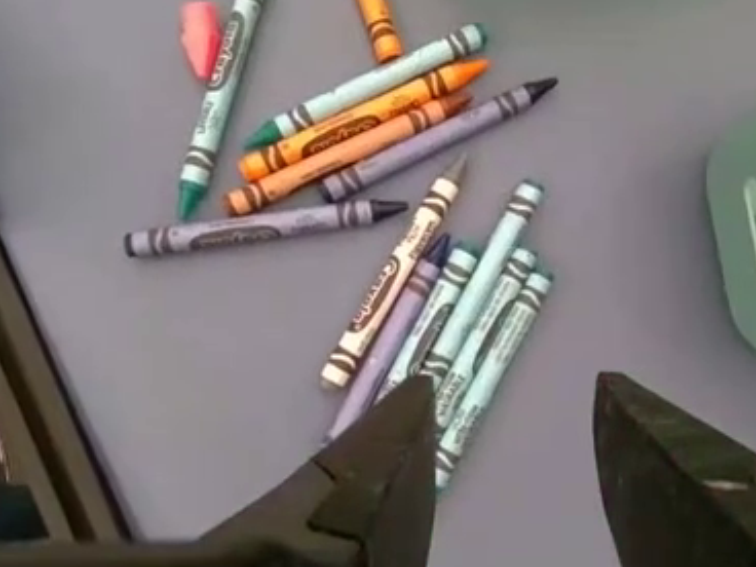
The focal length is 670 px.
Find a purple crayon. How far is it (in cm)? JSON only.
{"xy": [487, 116], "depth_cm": 23.3}
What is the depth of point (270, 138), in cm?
22.4
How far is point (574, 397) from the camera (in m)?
0.23
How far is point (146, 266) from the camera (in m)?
0.22
